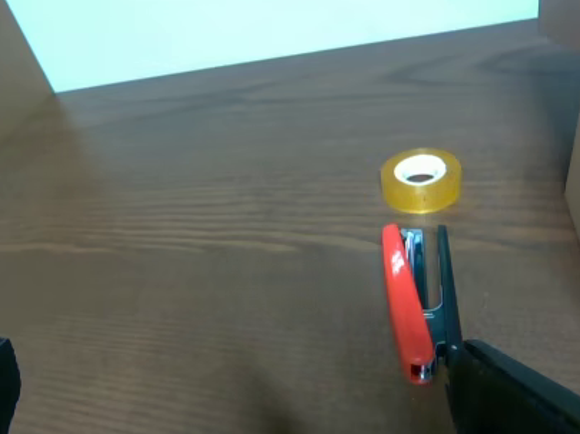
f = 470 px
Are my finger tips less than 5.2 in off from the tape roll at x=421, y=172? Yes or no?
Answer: No.
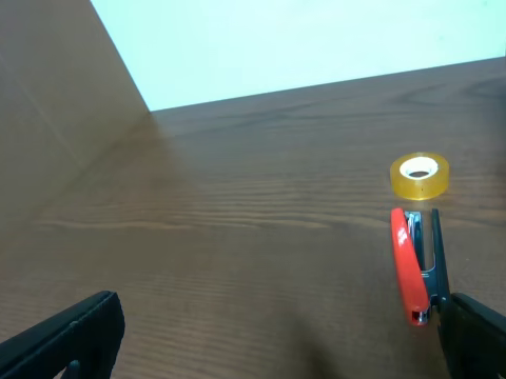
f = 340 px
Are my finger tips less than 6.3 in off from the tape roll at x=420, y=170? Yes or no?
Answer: No.
